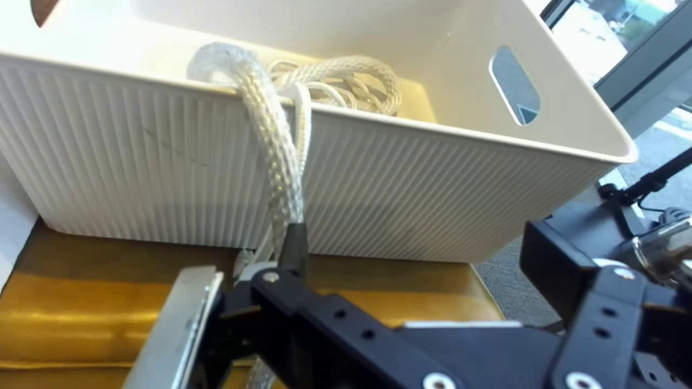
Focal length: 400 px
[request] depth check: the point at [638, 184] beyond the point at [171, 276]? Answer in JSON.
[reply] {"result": true}
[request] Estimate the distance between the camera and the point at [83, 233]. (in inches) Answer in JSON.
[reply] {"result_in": 10.7}
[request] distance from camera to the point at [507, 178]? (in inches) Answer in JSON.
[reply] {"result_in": 10.0}
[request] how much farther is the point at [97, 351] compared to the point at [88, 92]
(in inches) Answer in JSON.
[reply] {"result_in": 2.5}
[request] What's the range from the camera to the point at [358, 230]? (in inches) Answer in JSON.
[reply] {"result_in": 11.6}
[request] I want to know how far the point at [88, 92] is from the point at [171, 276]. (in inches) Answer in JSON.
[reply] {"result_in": 5.7}
